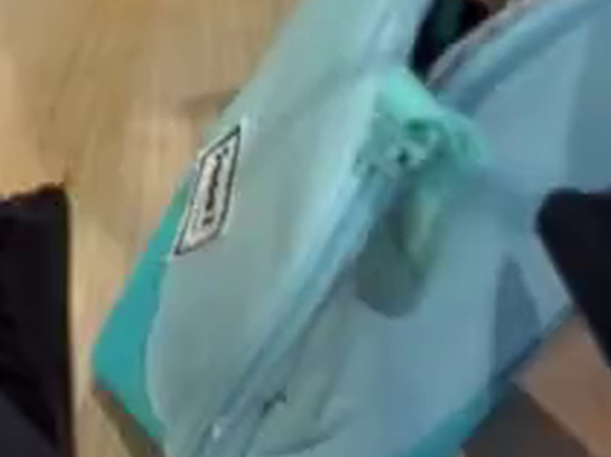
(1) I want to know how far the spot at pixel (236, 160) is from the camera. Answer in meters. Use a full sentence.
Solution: The distance from the camera to the spot at pixel (236, 160) is 0.220 meters.
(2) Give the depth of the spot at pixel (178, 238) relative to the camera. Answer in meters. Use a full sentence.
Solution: The z-distance from the camera to the spot at pixel (178, 238) is 0.239 meters.
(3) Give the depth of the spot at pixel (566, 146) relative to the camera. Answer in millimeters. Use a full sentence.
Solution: The distance from the camera to the spot at pixel (566, 146) is 232 millimeters.
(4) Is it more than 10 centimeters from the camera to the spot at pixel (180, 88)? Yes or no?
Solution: Yes
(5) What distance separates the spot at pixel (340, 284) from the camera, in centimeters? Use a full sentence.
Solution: The distance from the camera to the spot at pixel (340, 284) is 19.7 centimeters.
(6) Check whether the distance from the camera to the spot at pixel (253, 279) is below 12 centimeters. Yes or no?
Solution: No
